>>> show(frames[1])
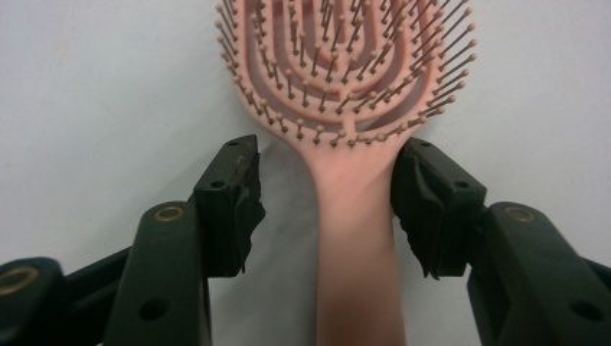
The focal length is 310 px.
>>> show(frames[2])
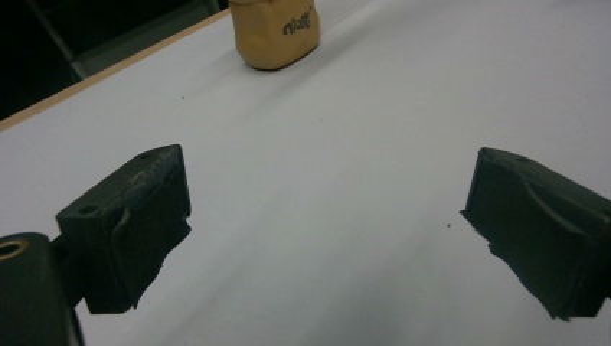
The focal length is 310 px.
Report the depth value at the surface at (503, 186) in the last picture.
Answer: 3.1 inches
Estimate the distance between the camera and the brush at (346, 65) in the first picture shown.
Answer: 3.3 inches
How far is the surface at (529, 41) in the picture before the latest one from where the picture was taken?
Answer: 4.5 inches
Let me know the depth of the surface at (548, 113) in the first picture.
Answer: 4.4 inches
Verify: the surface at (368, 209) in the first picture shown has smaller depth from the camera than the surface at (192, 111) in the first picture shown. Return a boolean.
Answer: True
